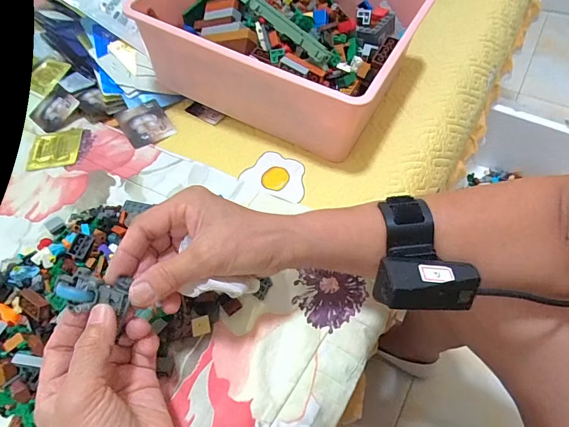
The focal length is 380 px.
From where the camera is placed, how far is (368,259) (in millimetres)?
288

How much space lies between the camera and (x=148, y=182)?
17.59 inches

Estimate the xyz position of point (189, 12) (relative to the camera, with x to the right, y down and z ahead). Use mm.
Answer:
(-126, -268, 505)

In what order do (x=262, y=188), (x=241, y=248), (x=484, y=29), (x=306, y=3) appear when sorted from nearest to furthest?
(x=241, y=248) → (x=262, y=188) → (x=306, y=3) → (x=484, y=29)

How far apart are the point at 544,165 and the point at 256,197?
0.863 meters

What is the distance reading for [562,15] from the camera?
1.377 meters

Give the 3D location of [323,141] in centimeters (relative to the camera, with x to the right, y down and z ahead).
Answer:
(4.6, -8.3, 43.9)

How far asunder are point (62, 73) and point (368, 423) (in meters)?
0.785

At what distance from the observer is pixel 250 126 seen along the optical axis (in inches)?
19.31

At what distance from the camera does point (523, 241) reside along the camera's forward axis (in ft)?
0.926

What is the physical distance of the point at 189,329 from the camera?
1.128 feet

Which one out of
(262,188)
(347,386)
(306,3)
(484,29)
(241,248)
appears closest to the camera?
(241,248)

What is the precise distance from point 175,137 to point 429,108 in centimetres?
33.7

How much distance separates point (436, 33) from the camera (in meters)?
0.577

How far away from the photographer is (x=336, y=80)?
0.425m

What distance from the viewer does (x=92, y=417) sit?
213 mm

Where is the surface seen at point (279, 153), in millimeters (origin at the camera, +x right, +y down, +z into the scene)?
(-6, -73, 463)

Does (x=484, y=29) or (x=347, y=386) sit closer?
(x=347, y=386)

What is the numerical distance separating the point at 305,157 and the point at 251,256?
8.90 inches

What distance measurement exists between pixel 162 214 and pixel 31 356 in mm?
181

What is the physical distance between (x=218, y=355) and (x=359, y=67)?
0.334 metres

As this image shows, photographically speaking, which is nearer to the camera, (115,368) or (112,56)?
(115,368)

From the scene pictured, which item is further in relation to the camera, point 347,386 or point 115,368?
point 347,386
